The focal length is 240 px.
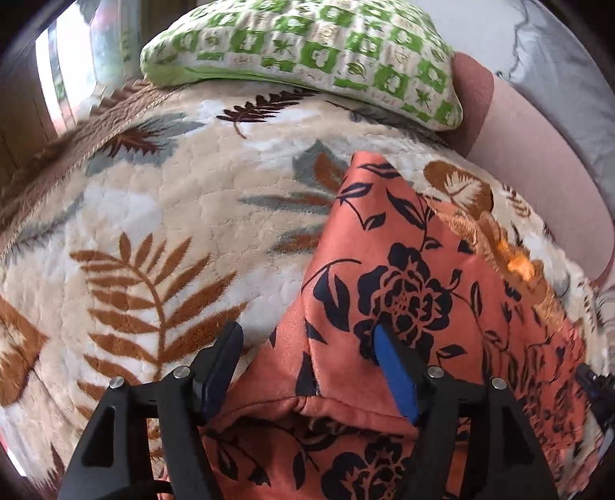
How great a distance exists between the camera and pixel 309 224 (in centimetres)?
17.1

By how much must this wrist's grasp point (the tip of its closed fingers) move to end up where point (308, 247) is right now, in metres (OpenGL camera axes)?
(0.001, 0.046, -0.030)

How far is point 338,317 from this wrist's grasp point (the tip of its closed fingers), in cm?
2.3

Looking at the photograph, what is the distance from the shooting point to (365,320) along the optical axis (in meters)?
0.119

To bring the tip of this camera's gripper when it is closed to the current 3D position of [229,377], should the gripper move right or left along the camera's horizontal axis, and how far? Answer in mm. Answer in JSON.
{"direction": "left", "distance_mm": 32}

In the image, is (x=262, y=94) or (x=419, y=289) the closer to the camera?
(x=419, y=289)

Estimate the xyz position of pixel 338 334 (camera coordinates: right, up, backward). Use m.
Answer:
(0.016, -0.034, -0.113)

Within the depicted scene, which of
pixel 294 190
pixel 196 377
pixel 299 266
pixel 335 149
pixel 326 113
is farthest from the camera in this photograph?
pixel 326 113

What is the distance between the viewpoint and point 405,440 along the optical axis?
0.101 meters

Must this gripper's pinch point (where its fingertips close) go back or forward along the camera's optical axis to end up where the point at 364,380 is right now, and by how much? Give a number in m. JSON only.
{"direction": "back", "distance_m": 0.027}

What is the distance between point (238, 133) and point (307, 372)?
23.3cm

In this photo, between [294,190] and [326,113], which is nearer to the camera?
[294,190]

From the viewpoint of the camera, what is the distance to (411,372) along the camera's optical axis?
76 mm

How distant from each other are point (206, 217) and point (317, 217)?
82 millimetres

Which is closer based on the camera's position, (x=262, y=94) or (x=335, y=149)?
(x=335, y=149)

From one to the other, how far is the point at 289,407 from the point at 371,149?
0.834 ft

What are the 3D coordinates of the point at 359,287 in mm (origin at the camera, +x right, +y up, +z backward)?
(28, -13, -124)

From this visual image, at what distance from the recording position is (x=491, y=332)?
0.132 meters

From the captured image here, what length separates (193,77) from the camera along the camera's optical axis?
0.800 ft

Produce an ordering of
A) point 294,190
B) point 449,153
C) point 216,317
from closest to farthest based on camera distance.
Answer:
point 216,317, point 294,190, point 449,153

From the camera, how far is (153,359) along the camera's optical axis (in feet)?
0.333

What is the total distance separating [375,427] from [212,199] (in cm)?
18.2

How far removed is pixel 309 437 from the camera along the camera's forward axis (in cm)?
9.5

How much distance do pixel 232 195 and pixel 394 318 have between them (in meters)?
0.143

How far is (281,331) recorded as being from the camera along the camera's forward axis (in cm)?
11.7

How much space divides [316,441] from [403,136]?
0.339m

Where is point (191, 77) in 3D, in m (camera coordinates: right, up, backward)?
(-0.177, 0.288, -0.245)
